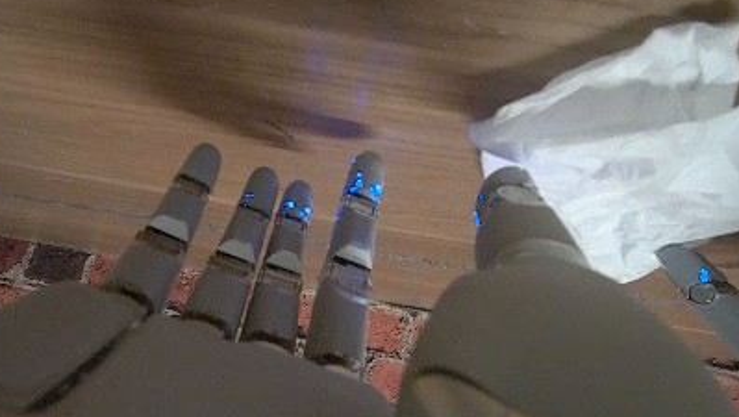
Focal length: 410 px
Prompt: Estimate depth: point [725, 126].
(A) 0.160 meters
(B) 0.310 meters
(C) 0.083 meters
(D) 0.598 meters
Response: (A) 0.160 meters

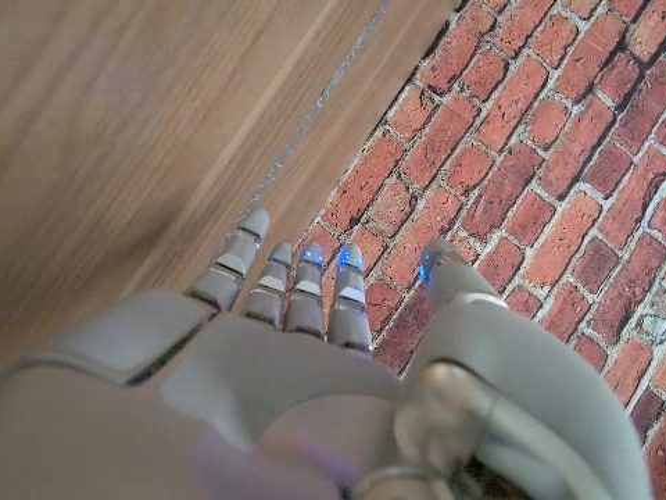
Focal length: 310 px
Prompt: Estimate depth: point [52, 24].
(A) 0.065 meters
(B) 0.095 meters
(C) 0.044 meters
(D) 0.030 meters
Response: (B) 0.095 meters

